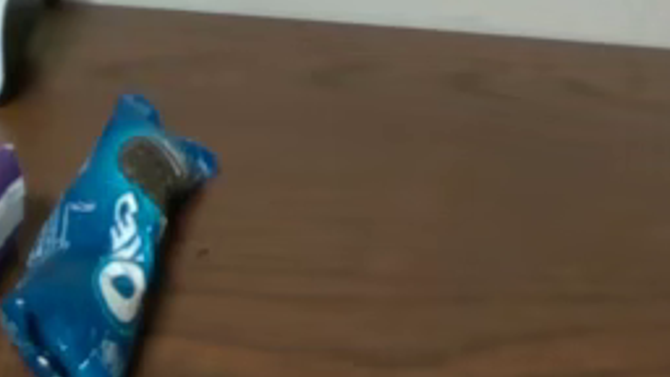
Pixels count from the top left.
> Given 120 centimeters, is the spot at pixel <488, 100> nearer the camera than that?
yes
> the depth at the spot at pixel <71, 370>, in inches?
Around 11.2 inches.
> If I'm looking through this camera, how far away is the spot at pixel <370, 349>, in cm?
Looks like 34.2 centimeters.
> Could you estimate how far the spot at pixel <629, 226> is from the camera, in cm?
About 42.9 centimeters.
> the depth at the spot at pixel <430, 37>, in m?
That's 0.592 meters.
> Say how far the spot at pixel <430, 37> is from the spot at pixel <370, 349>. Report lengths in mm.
Approximately 305 millimeters.
